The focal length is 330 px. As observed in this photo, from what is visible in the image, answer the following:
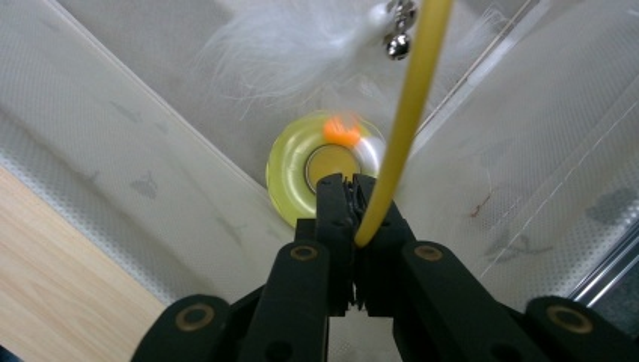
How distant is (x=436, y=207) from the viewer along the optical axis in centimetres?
17.0

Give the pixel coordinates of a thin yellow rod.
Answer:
[400, 128]

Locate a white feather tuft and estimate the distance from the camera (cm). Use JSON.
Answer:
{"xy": [294, 46], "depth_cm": 25.6}

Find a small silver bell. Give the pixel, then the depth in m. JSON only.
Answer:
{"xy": [397, 46], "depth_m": 0.253}

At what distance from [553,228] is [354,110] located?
18.6 cm

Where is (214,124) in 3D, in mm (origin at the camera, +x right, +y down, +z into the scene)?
(-83, -46, 263)

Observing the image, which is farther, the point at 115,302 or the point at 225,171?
the point at 115,302

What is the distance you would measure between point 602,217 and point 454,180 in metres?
0.091

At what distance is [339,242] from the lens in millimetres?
83

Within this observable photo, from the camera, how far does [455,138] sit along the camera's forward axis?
21.7 cm

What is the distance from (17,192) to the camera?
0.278 metres

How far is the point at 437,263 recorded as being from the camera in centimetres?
6.9

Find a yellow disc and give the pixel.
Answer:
(297, 175)

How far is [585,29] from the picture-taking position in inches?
6.62

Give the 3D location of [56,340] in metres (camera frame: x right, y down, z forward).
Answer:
(-0.235, 0.142, 0.292)

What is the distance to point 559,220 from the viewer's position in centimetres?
9.4

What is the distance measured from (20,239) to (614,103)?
405mm

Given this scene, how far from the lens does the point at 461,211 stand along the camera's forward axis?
144mm

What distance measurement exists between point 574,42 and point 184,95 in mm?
257

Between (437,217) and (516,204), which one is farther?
(437,217)

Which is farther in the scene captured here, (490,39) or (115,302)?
(115,302)
